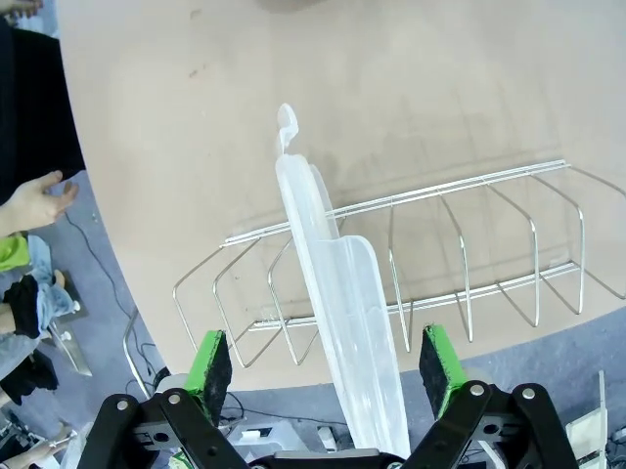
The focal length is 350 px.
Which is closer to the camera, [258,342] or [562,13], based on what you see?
[562,13]

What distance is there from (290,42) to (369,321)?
232mm

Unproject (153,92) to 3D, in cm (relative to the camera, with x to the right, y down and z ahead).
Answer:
(-15.0, -13.7, 29.3)

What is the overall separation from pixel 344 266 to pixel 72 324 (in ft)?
7.655

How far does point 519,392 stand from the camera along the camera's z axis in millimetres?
86

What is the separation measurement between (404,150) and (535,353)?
52.26 inches

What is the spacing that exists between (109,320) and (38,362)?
121.4cm

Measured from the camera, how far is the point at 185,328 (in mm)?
363

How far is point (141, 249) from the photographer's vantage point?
0.347 metres

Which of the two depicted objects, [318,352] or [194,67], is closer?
[194,67]

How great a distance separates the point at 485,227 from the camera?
0.261 meters

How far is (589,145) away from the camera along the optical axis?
0.722ft

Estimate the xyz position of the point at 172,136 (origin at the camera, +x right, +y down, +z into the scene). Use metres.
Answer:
(-0.129, -0.093, 0.302)

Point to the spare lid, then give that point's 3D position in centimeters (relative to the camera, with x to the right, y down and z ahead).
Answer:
(337, 313), at (1.0, 2.8, 13.0)

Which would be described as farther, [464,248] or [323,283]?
[464,248]

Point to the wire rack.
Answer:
[460, 284]

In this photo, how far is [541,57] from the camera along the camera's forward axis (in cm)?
21.1

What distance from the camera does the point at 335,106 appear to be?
0.863ft

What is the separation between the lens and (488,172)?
0.818ft
